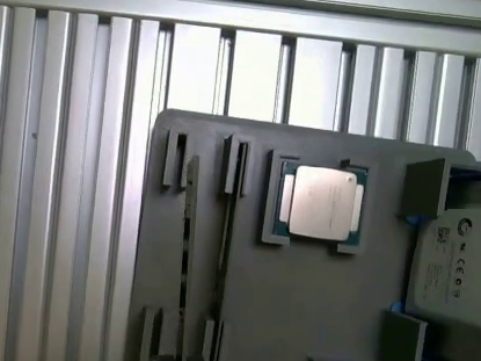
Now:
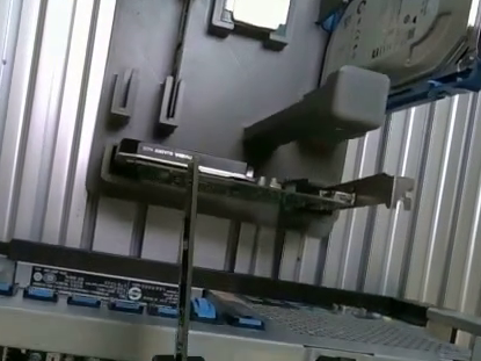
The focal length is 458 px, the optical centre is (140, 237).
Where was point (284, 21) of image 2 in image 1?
[355, 227]
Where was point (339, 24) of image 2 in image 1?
[429, 228]
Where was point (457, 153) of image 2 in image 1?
out of view
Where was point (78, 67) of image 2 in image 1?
[98, 295]
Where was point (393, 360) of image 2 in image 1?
out of view
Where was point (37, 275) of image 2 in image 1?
out of view
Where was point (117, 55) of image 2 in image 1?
[145, 279]
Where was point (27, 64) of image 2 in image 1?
[38, 296]
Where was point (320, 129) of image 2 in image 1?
out of view
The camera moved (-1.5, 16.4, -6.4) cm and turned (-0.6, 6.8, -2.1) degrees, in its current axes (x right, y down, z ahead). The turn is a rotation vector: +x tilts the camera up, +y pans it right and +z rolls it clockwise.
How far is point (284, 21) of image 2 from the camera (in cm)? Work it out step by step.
Same point in image 1: (355, 227)
Lens distortion: small
With the camera's turn undone = (355, 227) rotated by (0.6, -6.8, 2.1) degrees = (292, 229)
Shift in y = 229 − 21 = 208 px
Pixels from centre = 229 − 237 = -8 px
Depth = (focal length × move down − pixels from centre × move ahead) ÷ shift = (458 × 16.4 − (-8) × (-6.4)) ÷ 208 = (7511.2 − 51.2) ÷ 208 = 7460 ÷ 208 = 35.9 cm
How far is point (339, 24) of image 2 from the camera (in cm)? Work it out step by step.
Same point in image 1: (429, 228)
Lens distortion: small
With the camera's turn undone = (429, 228) rotated by (0.6, -6.8, 2.1) degrees = (358, 233)
Shift in y = 233 − 24 = 209 px
Pixels from centre = 233 − 237 = -4 px
Depth = (focal length × move down − pixels from centre × move ahead) ÷ shift = (458 × 16.4 − (-4) × (-6.4)) ÷ 209 = (7511.2 − 25.6) ÷ 209 = 7485.6 ÷ 209 = 35.8 cm
